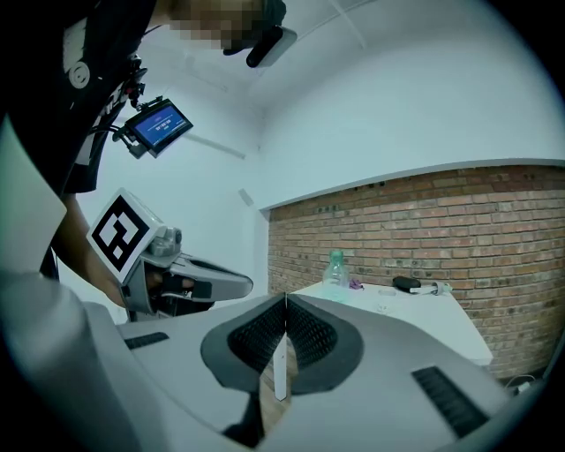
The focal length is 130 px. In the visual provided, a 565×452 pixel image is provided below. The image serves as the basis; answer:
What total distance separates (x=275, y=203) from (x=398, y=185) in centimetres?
104.8

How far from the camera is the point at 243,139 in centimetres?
157.2

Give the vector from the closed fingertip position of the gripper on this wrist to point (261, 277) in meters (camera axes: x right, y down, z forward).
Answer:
(-0.273, 0.530, 1.426)

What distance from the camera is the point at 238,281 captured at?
152mm

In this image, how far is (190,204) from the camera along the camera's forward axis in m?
1.17

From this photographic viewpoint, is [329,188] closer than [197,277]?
No

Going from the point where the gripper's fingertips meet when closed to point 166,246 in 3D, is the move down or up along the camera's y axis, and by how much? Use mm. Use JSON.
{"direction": "up", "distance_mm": 33}

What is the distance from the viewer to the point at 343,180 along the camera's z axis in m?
0.84

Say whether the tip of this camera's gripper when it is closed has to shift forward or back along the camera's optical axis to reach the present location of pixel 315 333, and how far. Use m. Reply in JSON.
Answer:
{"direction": "back", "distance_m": 0.039}

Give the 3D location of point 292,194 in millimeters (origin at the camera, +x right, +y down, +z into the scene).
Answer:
(67, -307, 1175)

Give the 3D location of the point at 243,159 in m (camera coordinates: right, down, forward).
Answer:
(-0.550, -0.913, 1.598)

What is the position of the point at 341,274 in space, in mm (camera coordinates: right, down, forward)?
(250, 206, 556)

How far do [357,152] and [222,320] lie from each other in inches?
41.30

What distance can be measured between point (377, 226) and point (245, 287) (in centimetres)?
91.0

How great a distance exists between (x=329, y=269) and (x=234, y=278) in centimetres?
52.3

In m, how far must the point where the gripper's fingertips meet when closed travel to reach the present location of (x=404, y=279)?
0.84

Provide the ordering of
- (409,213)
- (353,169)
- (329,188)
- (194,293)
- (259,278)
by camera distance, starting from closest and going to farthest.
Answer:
(194,293), (409,213), (353,169), (329,188), (259,278)

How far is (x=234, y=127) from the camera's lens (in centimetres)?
147.5

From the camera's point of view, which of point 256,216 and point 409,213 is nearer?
point 409,213

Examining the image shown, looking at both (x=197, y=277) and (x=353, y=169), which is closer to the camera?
(x=197, y=277)

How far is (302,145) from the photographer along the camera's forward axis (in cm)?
114.3

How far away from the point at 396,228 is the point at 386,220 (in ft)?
0.28

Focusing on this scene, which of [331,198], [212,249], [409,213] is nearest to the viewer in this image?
[409,213]

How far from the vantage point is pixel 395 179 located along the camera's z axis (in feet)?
2.31

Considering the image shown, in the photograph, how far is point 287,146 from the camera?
129.6cm

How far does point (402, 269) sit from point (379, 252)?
0.597ft

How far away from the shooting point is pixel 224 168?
4.698 feet
